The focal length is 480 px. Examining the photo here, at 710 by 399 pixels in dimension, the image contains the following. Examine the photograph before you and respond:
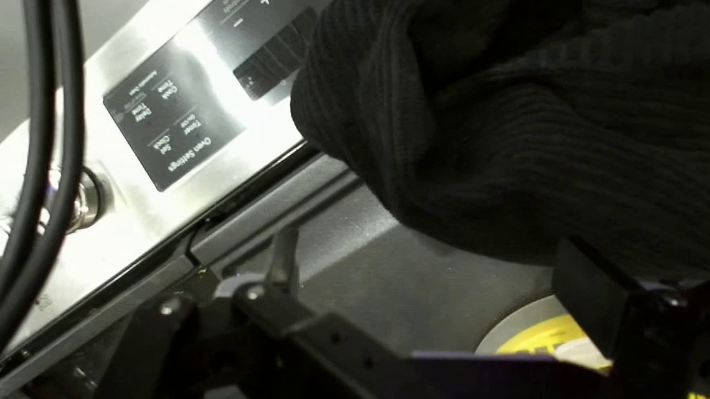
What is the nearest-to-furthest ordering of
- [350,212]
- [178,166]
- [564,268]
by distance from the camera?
[564,268] < [350,212] < [178,166]

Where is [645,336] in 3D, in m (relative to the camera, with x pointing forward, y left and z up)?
(0.096, -0.057, -0.027)

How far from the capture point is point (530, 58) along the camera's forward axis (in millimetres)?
195

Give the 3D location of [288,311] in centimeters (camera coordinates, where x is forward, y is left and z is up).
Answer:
(10.6, 1.5, -2.5)

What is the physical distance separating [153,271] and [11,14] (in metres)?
1.217

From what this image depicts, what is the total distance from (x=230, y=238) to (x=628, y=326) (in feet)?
0.791

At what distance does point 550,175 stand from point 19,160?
0.364m

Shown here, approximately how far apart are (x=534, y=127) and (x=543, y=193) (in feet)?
0.083

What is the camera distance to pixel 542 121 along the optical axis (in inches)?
7.08

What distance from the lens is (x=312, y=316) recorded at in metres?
0.099

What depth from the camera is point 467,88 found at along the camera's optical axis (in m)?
0.203

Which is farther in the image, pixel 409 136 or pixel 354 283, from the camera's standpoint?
pixel 354 283

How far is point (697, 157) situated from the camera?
191mm

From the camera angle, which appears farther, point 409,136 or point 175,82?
point 175,82

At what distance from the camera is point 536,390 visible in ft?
0.290

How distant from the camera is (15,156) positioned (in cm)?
34.8

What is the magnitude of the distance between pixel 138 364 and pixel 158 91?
266mm

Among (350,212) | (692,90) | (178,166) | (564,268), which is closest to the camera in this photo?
(564,268)

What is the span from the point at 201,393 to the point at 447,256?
0.688ft

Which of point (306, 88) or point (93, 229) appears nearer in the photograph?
point (306, 88)

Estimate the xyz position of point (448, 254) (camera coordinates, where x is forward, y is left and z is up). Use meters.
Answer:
(0.300, -0.059, -0.034)

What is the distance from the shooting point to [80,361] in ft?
1.240

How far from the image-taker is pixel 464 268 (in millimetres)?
304
